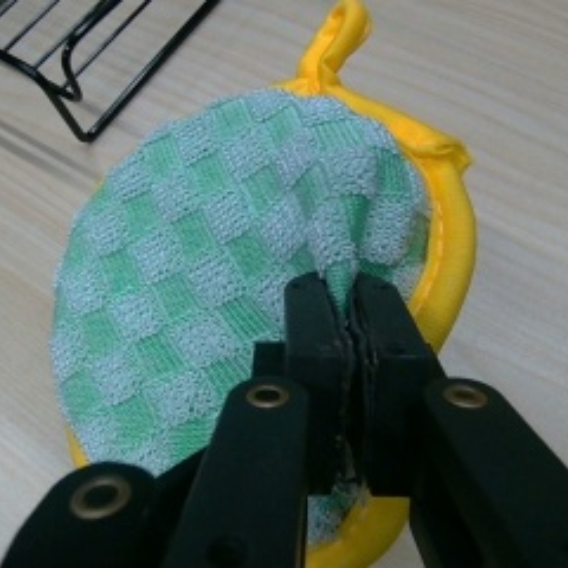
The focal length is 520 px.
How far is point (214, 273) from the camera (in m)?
0.130
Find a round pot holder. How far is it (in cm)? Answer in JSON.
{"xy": [297, 183], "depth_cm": 12.2}
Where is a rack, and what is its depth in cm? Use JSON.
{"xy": [17, 29], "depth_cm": 27.1}
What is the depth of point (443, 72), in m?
0.244
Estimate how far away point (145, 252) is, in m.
0.145
